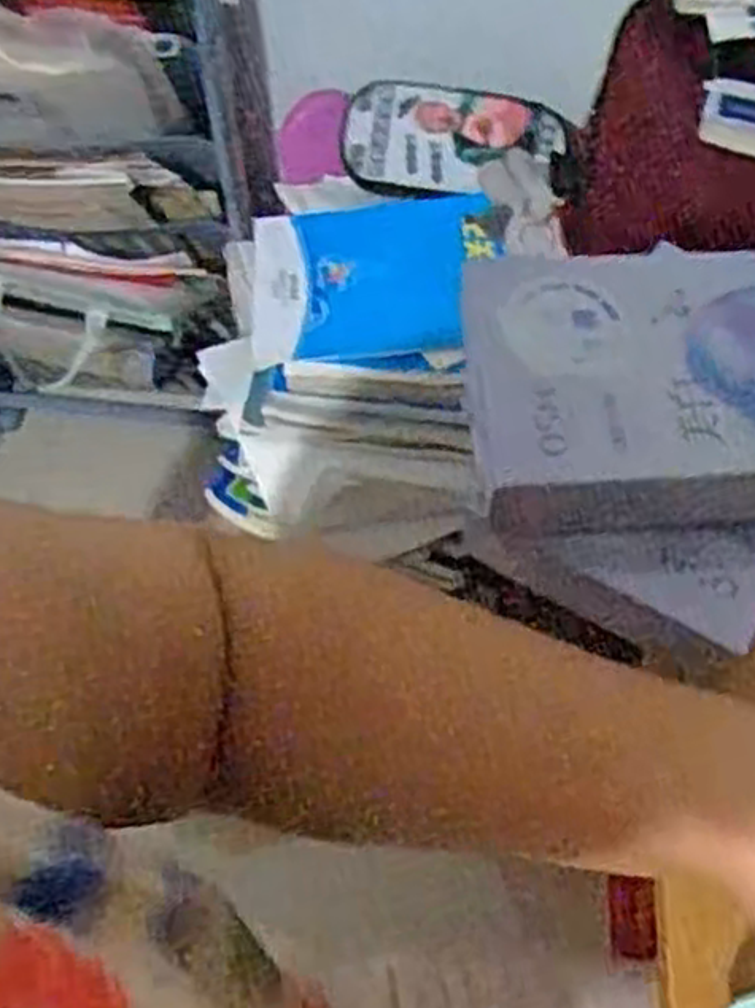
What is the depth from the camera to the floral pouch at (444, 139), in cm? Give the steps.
Opposite edges: (341, 137), (575, 148)
Real size across the view ~ 22.8 cm
Apparent size = sqrt((575 - 341)**2 + (148 - 137)**2) = 234 px
Focal length ~ 1130 px
Distance from the camera = focal length * real size / apparent size = 1130 * 22.8 / 234 = 110.1 cm
